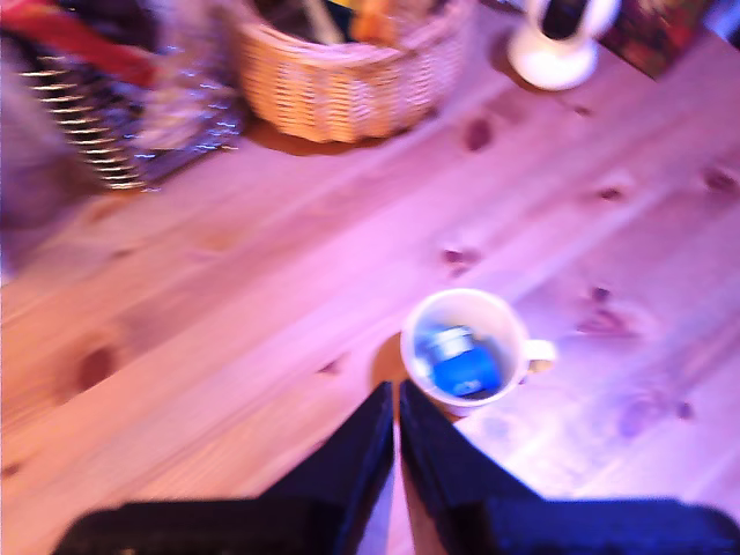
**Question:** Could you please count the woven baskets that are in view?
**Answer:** One.

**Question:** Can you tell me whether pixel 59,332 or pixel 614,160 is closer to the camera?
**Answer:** pixel 59,332

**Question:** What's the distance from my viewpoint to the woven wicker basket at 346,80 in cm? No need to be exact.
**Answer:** approximately 42 cm

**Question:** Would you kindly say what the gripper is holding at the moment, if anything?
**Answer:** Nothing; it appears empty.

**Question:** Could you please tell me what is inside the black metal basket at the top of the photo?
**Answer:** The basket is tan wicker, not black metal.

